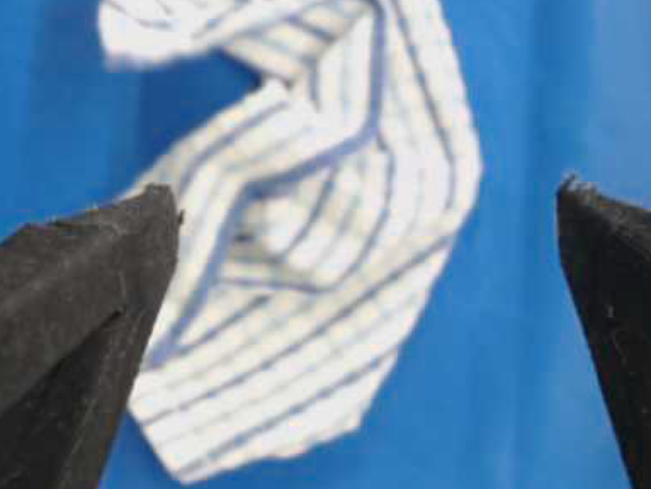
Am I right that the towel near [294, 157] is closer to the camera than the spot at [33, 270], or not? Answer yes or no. no
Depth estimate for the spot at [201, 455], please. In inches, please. about 17.9 inches
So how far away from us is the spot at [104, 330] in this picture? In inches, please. about 5.7 inches
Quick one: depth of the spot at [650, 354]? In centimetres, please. about 13.7 centimetres
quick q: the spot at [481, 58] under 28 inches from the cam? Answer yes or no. yes
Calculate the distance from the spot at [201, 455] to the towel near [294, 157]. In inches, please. about 5.1 inches
